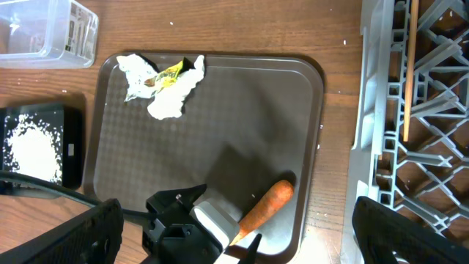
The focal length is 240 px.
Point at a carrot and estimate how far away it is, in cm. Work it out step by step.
Pixel: (279, 194)
Edges: (254, 207), (266, 220)
Size in the image = sqrt((266 - 254)**2 + (220 - 207)**2) = 18 px
Actual size ~ 2.4 cm
Depth = focal length * actual size / size in the image = 240 * 2.4 / 18 = 32.0 cm
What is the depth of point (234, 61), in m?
0.376
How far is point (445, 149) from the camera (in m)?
0.274
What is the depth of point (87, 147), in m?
0.468
